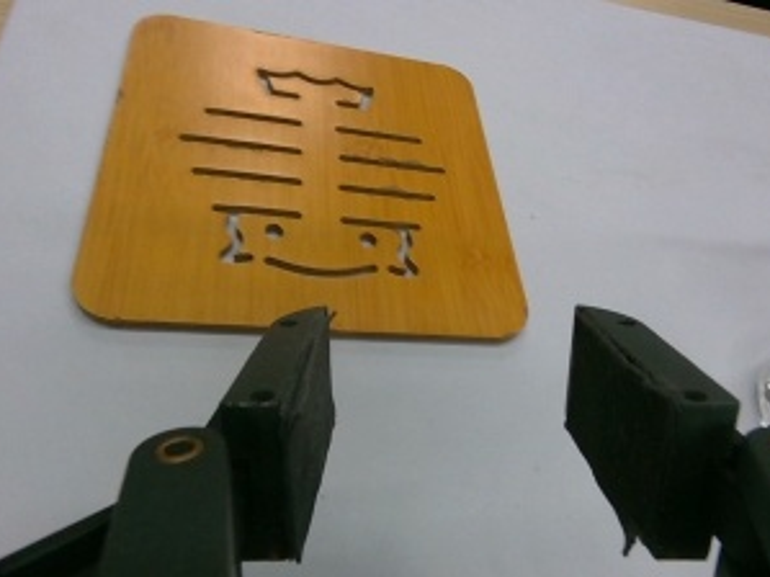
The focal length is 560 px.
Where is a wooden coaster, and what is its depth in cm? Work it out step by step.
Location: (294, 197)
Edges: (101, 169), (495, 186)
Span in the image = √((495 − 101)² + (186 − 169)²) = 394 px
Physical span ≈ 14.0 cm
Depth = focal length × physical span / span in the image = 560 × 14.0 / 394 = 19.9 cm
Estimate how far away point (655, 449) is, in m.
0.075
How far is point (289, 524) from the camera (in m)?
0.074
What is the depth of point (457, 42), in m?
0.275
